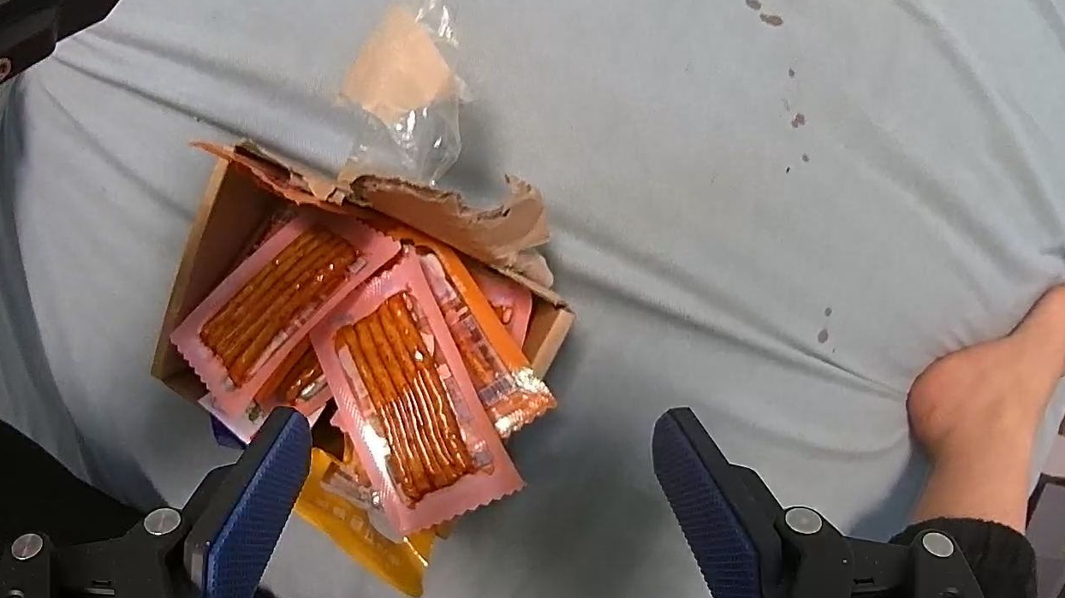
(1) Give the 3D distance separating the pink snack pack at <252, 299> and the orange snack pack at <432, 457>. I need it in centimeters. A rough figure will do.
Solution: 10
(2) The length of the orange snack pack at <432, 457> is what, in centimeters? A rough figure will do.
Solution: 10
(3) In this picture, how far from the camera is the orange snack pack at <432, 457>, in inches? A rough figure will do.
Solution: 8
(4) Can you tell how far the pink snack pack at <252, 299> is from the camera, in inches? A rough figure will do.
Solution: 9
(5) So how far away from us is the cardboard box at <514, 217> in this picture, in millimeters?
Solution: 195
